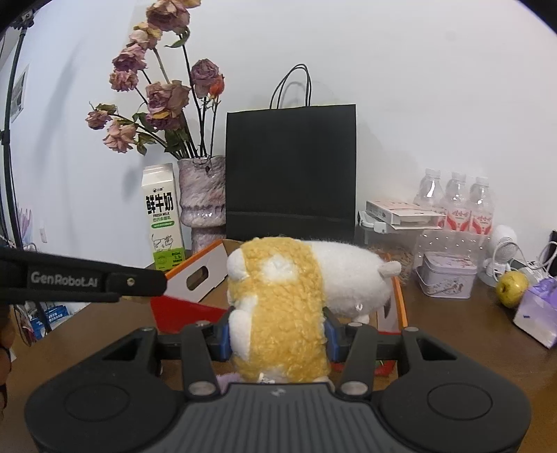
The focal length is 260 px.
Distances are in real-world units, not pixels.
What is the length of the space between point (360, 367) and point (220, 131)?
0.611 m

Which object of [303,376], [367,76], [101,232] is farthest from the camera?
[101,232]

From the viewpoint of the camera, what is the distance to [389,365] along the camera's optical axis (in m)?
0.246

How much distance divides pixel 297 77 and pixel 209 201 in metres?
0.331

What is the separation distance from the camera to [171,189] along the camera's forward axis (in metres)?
0.489

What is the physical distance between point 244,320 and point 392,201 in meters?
0.459

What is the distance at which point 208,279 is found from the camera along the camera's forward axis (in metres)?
0.448

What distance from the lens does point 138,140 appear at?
1.439 feet

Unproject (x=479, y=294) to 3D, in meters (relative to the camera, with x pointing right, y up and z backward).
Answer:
(0.396, -0.087, -0.396)

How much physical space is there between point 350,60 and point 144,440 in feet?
2.006

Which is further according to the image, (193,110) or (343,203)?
(193,110)

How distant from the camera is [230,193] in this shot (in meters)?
0.491

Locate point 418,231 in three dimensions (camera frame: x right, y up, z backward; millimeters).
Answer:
(240, 34, -403)

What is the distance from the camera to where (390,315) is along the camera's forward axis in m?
0.300

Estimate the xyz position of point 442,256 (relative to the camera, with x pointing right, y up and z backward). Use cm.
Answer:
(31.4, -1.0, -42.8)

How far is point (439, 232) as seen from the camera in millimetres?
447

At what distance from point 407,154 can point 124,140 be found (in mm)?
569

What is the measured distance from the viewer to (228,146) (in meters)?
0.461

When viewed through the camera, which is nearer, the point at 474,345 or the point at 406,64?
the point at 474,345

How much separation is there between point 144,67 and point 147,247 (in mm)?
557

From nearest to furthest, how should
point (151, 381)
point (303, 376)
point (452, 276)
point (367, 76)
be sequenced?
point (151, 381) < point (303, 376) < point (452, 276) < point (367, 76)

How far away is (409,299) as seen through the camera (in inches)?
16.03

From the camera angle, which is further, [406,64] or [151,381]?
[406,64]
